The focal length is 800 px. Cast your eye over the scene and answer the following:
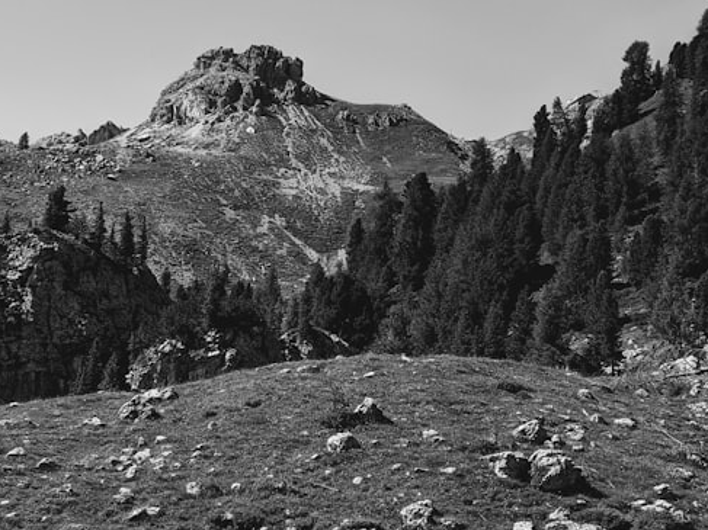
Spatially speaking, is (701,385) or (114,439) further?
(701,385)

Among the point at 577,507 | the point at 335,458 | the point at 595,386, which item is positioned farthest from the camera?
the point at 595,386

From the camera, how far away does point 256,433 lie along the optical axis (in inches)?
1727

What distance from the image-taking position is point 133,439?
147 ft

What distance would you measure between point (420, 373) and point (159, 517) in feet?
82.6

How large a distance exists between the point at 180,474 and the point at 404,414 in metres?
13.1

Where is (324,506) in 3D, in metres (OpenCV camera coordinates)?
(-1.21, 10.09, 33.90)

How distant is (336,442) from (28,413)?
22.9 metres

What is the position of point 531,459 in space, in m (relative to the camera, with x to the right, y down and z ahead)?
(8.10, 8.90, 36.93)

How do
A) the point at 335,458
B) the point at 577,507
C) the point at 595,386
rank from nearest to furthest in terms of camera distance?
the point at 577,507, the point at 335,458, the point at 595,386

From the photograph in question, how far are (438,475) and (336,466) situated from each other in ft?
16.6

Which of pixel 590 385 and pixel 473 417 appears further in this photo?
pixel 590 385

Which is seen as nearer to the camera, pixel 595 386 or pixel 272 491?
pixel 272 491

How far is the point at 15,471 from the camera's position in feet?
129

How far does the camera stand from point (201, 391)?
55140 millimetres

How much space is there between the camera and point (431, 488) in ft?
114

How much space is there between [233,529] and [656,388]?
138ft

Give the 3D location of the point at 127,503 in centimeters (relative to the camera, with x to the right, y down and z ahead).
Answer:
(-993, 1045, 3559)

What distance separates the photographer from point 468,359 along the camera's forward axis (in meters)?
62.5

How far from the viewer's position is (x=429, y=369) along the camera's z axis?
188 ft

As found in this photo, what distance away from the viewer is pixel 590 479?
1399 inches

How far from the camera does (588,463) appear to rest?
3774 centimetres

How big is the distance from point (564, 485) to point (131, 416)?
27035mm
